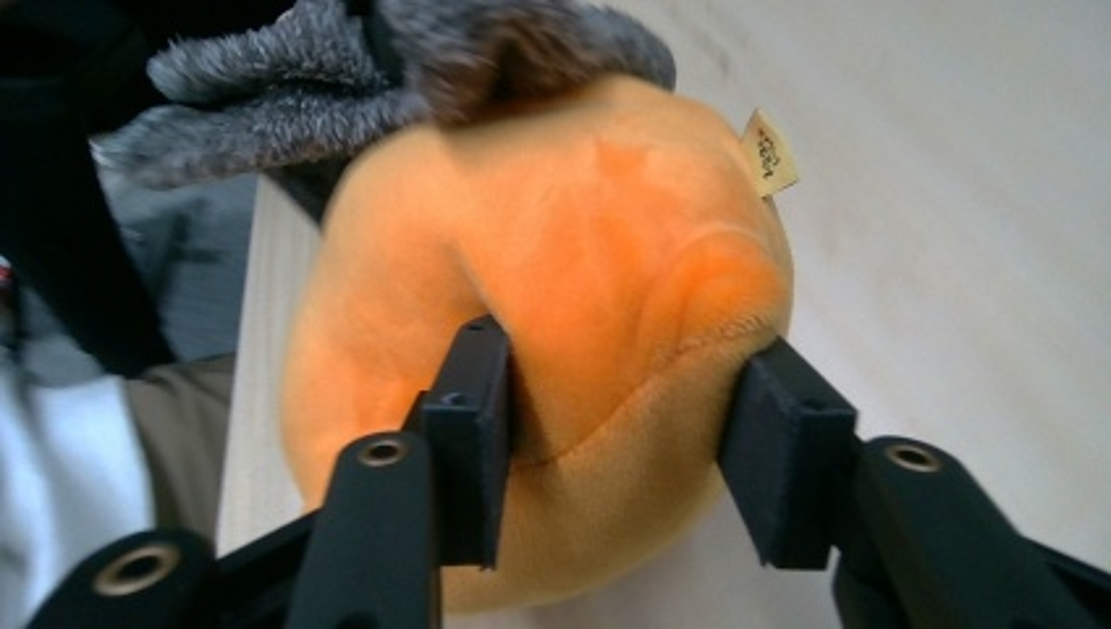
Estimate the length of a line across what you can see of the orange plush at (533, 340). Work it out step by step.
Actual size: about 7.9 cm
Edges: (320, 250), (721, 420)
Apparent size = sqrt((721 - 320)^2 + (420 - 250)^2) = 436 px
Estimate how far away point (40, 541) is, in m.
0.228
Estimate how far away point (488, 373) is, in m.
0.078
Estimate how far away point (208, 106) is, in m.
0.140
